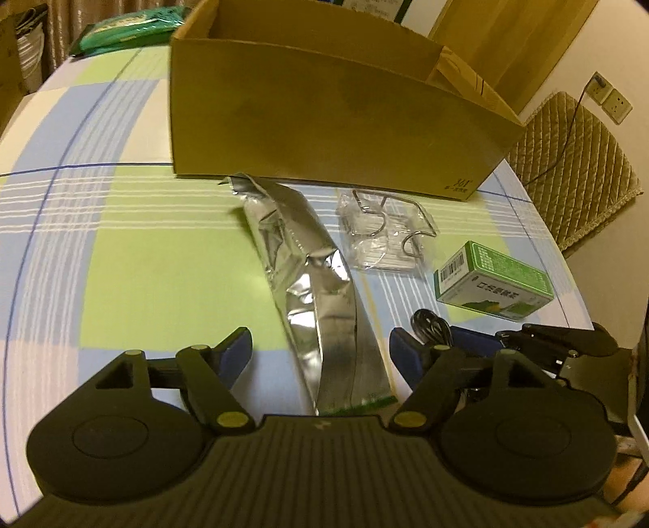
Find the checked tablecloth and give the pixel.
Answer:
(122, 252)

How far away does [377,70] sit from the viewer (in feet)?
0.567

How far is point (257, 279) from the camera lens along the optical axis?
216 millimetres

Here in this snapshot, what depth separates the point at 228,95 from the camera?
0.566ft

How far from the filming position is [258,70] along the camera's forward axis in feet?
0.525

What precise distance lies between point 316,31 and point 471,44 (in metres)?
0.560

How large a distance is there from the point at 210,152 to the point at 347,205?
130mm

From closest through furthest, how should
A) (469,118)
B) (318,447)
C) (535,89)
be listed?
(318,447)
(469,118)
(535,89)

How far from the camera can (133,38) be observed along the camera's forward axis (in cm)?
30.6

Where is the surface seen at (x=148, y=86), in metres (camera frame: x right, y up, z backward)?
(-0.220, 0.219, -0.288)

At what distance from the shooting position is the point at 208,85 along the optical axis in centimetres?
16.1

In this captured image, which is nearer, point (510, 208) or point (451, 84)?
point (451, 84)

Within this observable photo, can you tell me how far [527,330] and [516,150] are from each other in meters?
0.834

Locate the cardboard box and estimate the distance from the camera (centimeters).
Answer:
(325,122), 20.9 centimeters

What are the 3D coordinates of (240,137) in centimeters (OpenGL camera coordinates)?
(-6.1, 9.2, -20.8)

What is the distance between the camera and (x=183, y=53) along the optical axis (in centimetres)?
13.7

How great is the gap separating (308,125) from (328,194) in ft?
0.265

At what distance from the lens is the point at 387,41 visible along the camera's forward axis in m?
0.326

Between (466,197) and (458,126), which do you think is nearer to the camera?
(458,126)
